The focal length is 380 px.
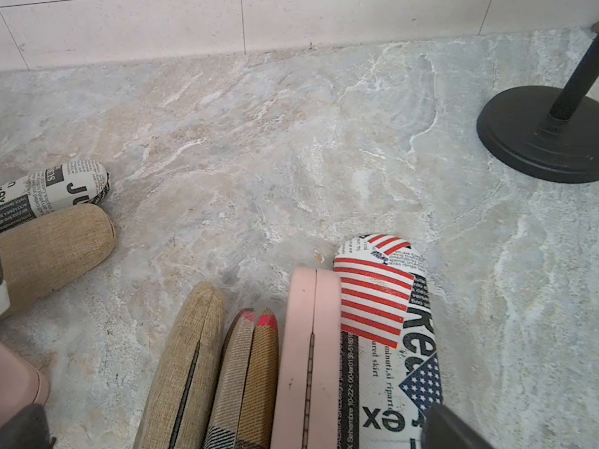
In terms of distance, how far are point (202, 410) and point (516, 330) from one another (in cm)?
22.0

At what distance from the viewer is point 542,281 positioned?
0.319 meters

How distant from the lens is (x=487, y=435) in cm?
25.7

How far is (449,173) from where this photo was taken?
1.240 feet

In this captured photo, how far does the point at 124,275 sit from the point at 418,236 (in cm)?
24.8

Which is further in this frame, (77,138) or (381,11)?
(381,11)

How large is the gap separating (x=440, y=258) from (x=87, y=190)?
306 millimetres

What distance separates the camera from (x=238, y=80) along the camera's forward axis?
0.463 metres

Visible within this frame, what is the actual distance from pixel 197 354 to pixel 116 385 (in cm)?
9.0

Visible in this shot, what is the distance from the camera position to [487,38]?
1.667 feet

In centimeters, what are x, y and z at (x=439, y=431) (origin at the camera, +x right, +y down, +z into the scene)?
(3.0, 4.4, 9.6)

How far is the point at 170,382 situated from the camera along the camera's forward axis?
0.666 feet

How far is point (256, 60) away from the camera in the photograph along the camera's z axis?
1.600 feet

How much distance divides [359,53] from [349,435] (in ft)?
1.357

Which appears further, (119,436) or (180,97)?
(180,97)

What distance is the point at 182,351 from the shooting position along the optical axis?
0.699ft

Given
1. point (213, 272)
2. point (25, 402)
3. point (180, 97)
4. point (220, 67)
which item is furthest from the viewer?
point (220, 67)

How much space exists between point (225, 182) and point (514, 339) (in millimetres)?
254

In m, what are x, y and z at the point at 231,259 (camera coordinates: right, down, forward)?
(-0.061, 0.028, 0.319)

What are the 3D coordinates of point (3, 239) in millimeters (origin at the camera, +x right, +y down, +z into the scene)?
(-246, 12, 276)

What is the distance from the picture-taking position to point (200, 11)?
480 millimetres

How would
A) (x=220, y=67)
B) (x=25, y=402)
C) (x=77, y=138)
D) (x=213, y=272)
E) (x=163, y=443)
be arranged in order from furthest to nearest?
(x=220, y=67)
(x=77, y=138)
(x=213, y=272)
(x=25, y=402)
(x=163, y=443)

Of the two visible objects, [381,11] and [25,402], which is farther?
[381,11]
